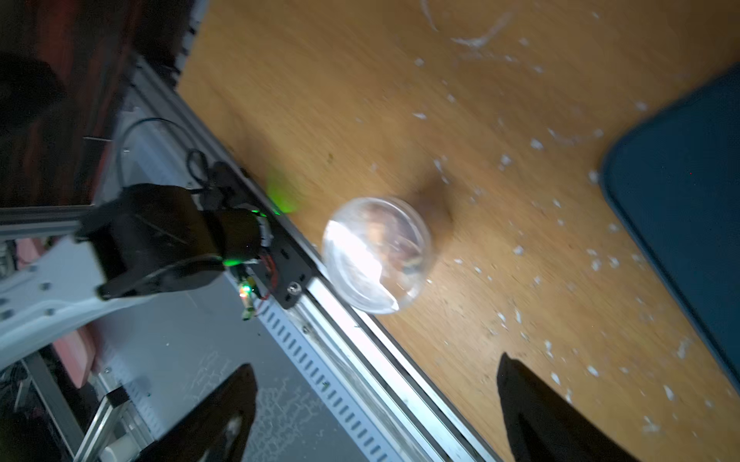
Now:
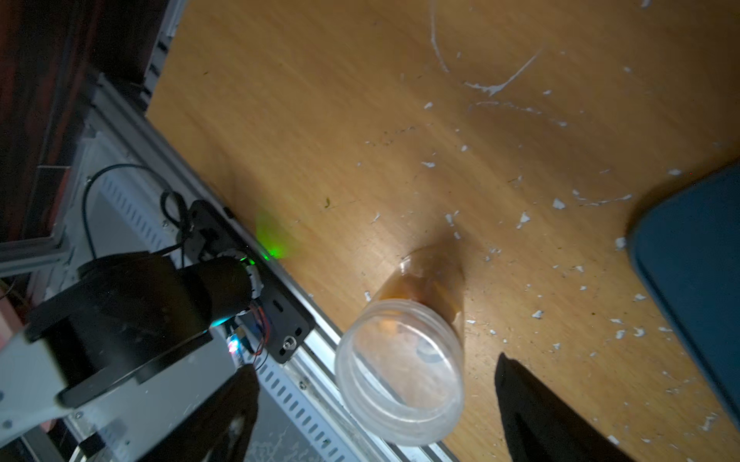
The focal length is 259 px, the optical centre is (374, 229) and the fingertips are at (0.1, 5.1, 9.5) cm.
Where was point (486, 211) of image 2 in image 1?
[471, 155]
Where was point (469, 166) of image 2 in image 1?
[456, 114]
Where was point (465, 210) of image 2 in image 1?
[452, 155]
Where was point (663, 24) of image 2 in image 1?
out of view
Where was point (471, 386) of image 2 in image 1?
[459, 325]
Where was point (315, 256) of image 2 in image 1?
[319, 208]
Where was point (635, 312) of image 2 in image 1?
[609, 243]
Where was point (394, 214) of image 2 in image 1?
[388, 164]
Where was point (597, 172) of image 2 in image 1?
[571, 112]
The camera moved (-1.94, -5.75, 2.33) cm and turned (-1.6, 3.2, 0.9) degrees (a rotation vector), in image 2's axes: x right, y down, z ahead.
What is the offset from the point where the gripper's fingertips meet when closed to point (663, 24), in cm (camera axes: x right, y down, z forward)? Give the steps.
Match in image 1: out of view, so can't triangulate
Estimated depth ≈ 16.9 cm
Right of the camera ≈ 19.0 cm
Down from the camera ≈ -12.5 cm
From the fingertips = (right, down, depth) − fingertips = (19.0, -12.5, 16.9) − (0.1, 5.1, 9.5) = (18.9, -17.6, 7.4) cm
Is that point where the fingertips would close? no
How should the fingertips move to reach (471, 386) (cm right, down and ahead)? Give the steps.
Match in image 1: (459, 325)
Lens distortion: small
Without the rotation = (459, 325) rotated by (1.6, -3.2, -0.9) degrees = (444, 314)
Shift in y = 314 − 386 = -72 px
Pixels from centre = 314 − 229 = 85 px
Depth = (focal length × move down − pixels from centre × move ahead) ÷ shift = (259 × (-5.75) − 85 × 2.33) ÷ (-72) = (-1489.25 − 198.05) ÷ (-72) = -1687.3 ÷ (-72) = 23.4 cm
Right of the camera ≈ 8.8 cm
Down from the camera ≈ 13.2 cm
From the fingertips = (right, down, depth) − fingertips = (8.8, 13.2, 23.4) − (0.1, 5.1, 9.5) = (8.7, 8.1, 13.9) cm
Is that point where the fingertips would close? no
